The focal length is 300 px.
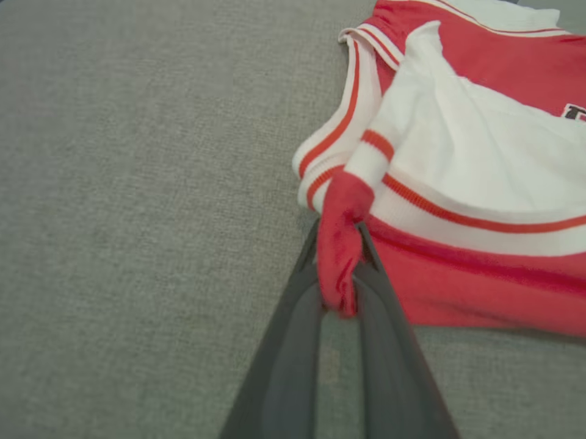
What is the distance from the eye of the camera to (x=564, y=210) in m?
0.11

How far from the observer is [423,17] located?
0.650 feet

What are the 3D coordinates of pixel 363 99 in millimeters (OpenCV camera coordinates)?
(37, -63, 151)

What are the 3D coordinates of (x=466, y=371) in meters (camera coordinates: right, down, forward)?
(0.068, 0.060, 0.109)

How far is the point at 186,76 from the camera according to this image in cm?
17.7

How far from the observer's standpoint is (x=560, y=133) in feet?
0.46

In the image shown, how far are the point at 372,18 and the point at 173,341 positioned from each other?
22.5 centimetres

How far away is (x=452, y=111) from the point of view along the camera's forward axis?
123 mm

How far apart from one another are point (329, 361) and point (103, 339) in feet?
0.28

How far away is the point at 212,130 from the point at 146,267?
0.07m

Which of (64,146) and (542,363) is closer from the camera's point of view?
(542,363)

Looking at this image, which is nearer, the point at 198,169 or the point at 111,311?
the point at 111,311

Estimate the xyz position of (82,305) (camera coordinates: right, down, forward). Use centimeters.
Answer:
(-8.0, 3.3, 12.4)

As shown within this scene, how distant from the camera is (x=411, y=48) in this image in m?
0.14

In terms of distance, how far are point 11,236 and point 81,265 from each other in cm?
3.6

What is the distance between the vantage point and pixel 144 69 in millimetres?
181

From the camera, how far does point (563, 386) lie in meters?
0.10

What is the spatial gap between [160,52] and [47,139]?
0.08 m

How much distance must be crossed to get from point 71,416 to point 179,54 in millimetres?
187

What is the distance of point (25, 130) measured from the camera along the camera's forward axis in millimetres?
163

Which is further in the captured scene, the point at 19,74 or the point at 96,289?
the point at 19,74

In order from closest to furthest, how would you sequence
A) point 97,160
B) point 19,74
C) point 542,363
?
point 542,363, point 97,160, point 19,74

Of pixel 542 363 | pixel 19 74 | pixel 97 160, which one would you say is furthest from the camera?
pixel 19 74
